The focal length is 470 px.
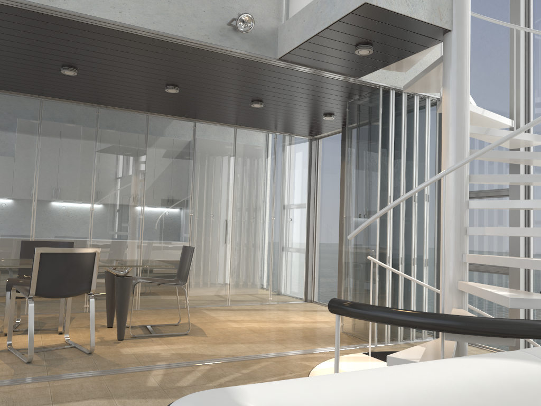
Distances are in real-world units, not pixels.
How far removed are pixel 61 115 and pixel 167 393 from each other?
419 cm

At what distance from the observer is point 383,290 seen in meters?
4.89

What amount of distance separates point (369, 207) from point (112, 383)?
300cm

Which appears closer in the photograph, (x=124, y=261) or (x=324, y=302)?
(x=124, y=261)

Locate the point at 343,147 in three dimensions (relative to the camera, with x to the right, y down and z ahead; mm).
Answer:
(1078, -820, 6955)

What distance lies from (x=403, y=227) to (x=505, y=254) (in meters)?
1.01

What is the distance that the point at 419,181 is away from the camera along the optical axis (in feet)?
17.2

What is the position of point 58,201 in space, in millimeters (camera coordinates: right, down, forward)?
(-2675, -17, 5924)

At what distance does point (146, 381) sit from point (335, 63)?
3.15 meters

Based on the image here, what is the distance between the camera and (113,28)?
3.73 m

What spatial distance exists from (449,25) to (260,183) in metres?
4.12

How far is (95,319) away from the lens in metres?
5.62

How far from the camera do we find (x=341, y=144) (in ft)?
23.6

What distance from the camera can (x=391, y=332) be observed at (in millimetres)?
4998

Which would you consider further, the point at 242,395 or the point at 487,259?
the point at 487,259

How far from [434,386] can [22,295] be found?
3.96 meters

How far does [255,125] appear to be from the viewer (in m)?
6.97

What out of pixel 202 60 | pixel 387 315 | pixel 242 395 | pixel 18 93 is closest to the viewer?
pixel 242 395

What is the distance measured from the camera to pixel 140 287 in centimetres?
638

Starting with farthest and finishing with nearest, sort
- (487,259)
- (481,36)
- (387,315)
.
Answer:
(481,36) > (487,259) > (387,315)

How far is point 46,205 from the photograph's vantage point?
19.2 feet

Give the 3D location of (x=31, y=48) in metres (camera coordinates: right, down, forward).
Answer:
(-2.16, -1.40, 4.24)

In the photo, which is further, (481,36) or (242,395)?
(481,36)
